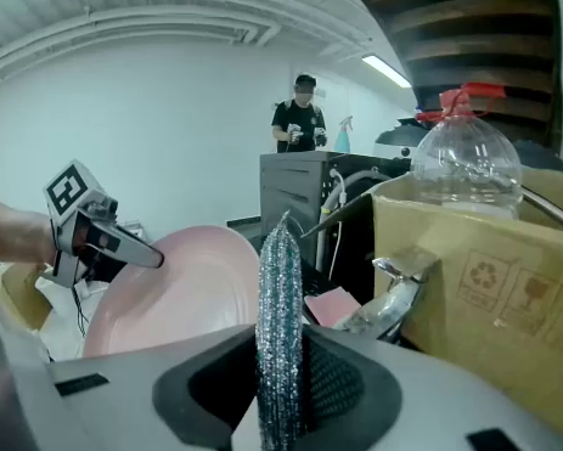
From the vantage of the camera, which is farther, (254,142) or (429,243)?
(254,142)

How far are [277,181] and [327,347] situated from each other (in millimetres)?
785

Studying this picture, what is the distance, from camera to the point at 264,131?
6.821 feet

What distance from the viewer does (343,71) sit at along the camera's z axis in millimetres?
2199

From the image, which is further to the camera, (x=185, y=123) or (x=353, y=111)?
(x=353, y=111)

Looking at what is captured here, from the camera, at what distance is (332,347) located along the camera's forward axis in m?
0.071

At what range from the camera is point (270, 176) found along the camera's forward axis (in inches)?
34.06

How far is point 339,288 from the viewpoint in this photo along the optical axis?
382 millimetres

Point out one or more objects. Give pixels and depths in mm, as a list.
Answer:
- silver scrubber (281,331): 78 mm

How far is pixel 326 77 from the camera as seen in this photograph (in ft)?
7.055

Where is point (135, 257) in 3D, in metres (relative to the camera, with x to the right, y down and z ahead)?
(-0.193, 0.040, 0.205)

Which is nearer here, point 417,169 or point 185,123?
point 417,169

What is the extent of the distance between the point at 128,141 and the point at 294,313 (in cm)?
226.0

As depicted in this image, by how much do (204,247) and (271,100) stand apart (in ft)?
7.698

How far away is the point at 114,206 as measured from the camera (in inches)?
9.08

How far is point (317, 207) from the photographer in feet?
1.983

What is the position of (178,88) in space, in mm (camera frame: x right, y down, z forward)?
(-1075, -1439, 1529)

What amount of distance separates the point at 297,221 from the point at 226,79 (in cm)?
199.6
